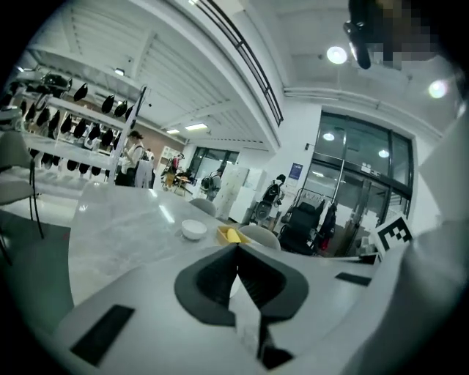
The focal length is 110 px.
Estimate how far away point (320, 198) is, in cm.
240.4
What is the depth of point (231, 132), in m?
3.58
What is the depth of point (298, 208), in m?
1.94
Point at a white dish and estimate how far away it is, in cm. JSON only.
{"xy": [194, 229], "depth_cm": 39.3}
